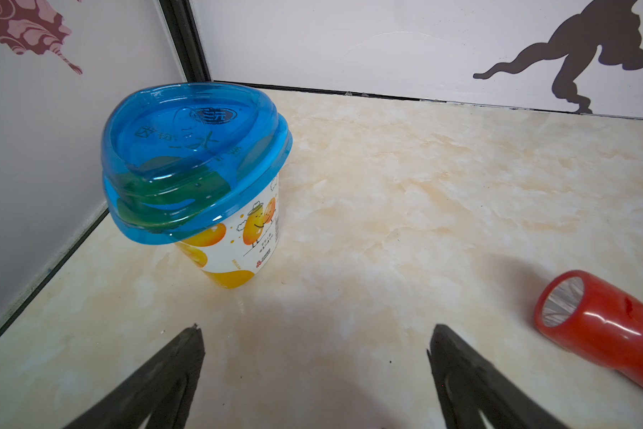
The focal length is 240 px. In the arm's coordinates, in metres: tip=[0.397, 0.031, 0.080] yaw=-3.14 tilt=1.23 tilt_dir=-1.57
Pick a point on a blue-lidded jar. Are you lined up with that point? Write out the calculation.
Blue-lidded jar: at (196, 142)
Going straight down, the gripper lands at: (311, 380)
Offset right in the image ≈ -0.056 m
Offset up in the image ≈ 0.072 m
Image right, in the arm's axes = (cos(yaw), sin(yaw)) = (cos(-3.14), sin(-3.14)) = (-1.000, -0.002)
Image up, in the arm's axes = (-sin(yaw), cos(yaw)) = (0.002, -1.000)
Move = offset right * image right + offset up * image up = -0.056 * (-1.000, -0.002) + 0.072 * (0.002, -1.000) = (0.056, -0.072) m
New position = tip + move = (0.397, 0.031) + (0.056, -0.072) = (0.453, -0.041) m
Distance to move = sqrt(0.056^2 + (-0.072)^2) = 0.091 m
Lined up (within 0.02 m)? 0.091 >= 0.02, so no
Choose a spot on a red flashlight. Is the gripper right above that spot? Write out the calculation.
Red flashlight: at (587, 315)
Going straight down, the gripper lands at: (311, 380)
Offset right in the image ≈ 0.155 m
Offset up in the image ≈ 0.023 m
Image right, in the arm's axes = (cos(yaw), sin(yaw)) = (cos(-3.14), sin(-3.14)) = (-1.000, -0.002)
Image up, in the arm's axes = (-sin(yaw), cos(yaw)) = (0.002, -1.000)
Move = offset right * image right + offset up * image up = 0.155 * (-1.000, -0.002) + 0.023 * (0.002, -1.000) = (-0.155, -0.023) m
New position = tip + move = (0.397, 0.031) + (-0.155, -0.023) = (0.242, 0.008) m
Distance to move = sqrt((-0.155)^2 + (-0.023)^2) = 0.157 m
Lined up (within 0.02 m)? 0.157 >= 0.02, so no
